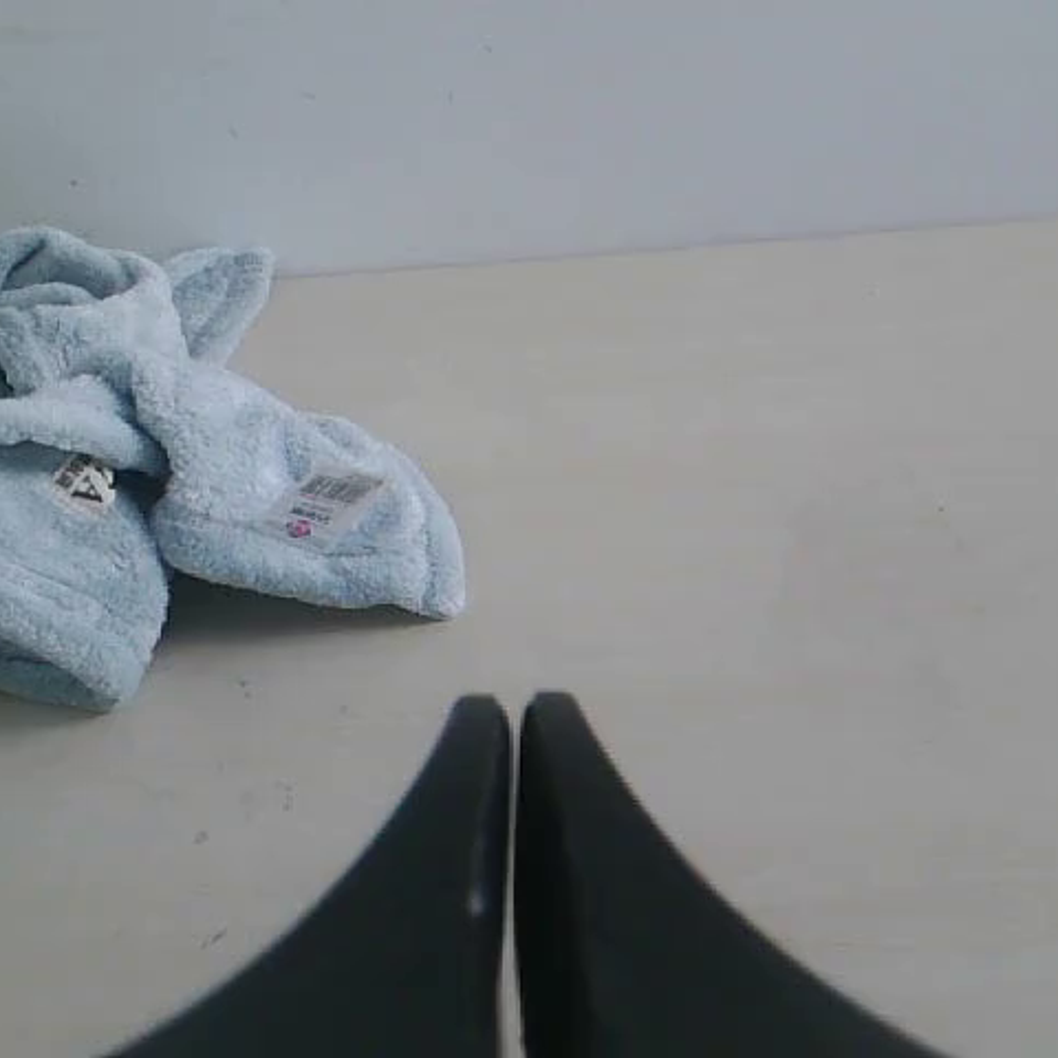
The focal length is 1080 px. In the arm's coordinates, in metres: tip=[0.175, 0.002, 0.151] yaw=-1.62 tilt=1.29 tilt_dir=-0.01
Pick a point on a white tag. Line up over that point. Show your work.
White tag: pixel (333, 503)
Going straight down, the gripper lands: below the picture
Offset right in the picture ≈ -0.079 m
Offset up in the picture ≈ 0.230 m
Picture right, in the arm's axes = (cos(yaw), sin(yaw)) = (cos(-1.62), sin(-1.62)) = (-0.049, -0.999)
Picture up, in the arm's axes = (-sin(yaw), cos(yaw)) = (0.999, -0.049)
Move = offset right * picture right + offset up * picture up = -0.079 * (-0.049, -0.999) + 0.230 * (0.999, -0.049) = (0.234, 0.068) m
Target = tip + move = (0.175, 0.002) + (0.234, 0.068) = (0.409, 0.070) m
Distance to move = sqrt(0.234^2 + 0.068^2) = 0.244 m
Already lined up (within 0.02 m)? 0.244 >= 0.02, so no
